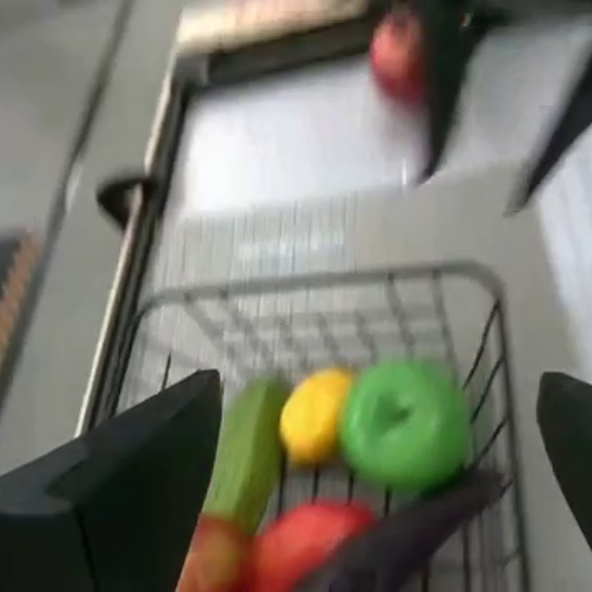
1. A lid slides in horizontally and hides the green apple seen at (403, 426) only after hiding the red pepper seen at (301, 540). From which side of the image does it enter: left or right?
left
2. Counting pixel columns from the left edge, does the red apple seen at (397, 60) sit in a lower-numbered column than the red pepper seen at (301, 540)?
no
3. To slide the dark eggplant away from the centre of the photo, which side of it should I push, left or right?
left
4. Reading the photo as a north-up map, which of the dark eggplant or the green apple seen at (403, 426) would you reach first when walking in from its southern edge?
the dark eggplant
5. Where would the dark eggplant land, top or bottom, once the image is given a quarter-turn counterclockwise?
top
